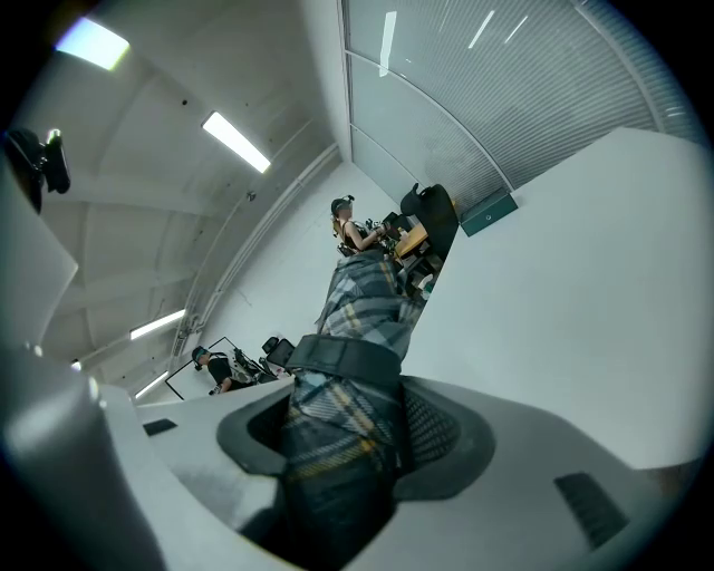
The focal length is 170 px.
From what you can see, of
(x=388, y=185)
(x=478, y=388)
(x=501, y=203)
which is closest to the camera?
(x=478, y=388)

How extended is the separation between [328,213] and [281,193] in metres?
1.087

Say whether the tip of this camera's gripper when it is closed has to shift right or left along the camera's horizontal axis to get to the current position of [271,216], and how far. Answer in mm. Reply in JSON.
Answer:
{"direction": "left", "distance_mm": 1485}

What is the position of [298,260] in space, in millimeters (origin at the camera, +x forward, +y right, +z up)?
(3127, -1117, 520)

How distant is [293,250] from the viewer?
310.2cm

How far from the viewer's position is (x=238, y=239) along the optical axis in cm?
300.9

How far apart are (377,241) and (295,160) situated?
2615 millimetres

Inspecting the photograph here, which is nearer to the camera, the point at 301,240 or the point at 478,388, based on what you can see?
the point at 478,388

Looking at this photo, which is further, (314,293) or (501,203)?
(314,293)

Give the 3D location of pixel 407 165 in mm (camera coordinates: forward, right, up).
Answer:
(1687, 603, 1434)

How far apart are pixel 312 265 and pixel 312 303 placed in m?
0.741

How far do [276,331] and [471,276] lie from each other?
3.690m

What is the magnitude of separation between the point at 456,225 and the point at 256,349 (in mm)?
4278

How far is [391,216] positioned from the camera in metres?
2.915

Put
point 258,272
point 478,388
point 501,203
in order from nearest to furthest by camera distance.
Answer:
1. point 478,388
2. point 501,203
3. point 258,272

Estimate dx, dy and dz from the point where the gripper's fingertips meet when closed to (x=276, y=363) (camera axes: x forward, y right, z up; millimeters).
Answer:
(2226, -1230, -1114)

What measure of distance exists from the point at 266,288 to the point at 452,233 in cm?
337.9

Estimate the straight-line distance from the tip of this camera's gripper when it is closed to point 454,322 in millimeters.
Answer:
373

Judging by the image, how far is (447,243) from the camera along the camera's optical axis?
3.533ft

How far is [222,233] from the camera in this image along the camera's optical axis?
8.717 ft

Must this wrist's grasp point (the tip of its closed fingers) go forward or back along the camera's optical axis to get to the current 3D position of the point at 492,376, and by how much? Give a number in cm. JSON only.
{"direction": "forward", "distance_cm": 10.8}

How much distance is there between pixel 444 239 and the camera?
107.8 centimetres

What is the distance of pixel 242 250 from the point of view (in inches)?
105.66

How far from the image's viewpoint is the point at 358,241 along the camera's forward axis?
1.515 meters

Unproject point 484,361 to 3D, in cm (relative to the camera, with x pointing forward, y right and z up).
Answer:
(24.5, 23.0, -13.4)

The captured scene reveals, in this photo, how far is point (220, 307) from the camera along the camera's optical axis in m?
3.352

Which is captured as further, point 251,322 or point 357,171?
point 251,322
